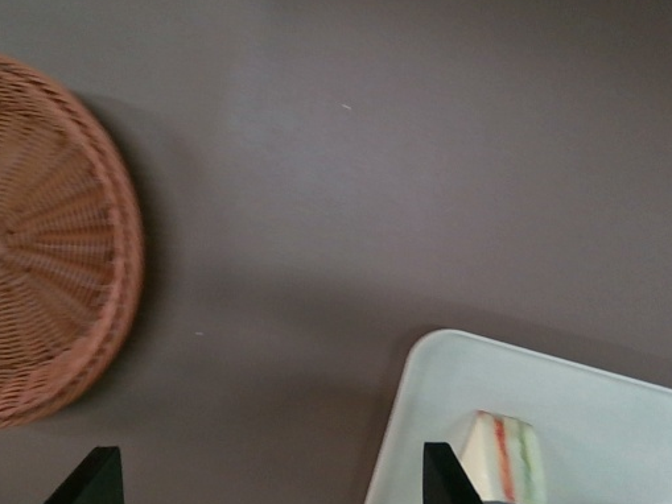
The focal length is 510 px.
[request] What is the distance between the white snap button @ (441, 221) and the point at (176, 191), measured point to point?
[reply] Not in this picture.
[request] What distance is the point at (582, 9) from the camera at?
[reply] 39.8 centimetres.
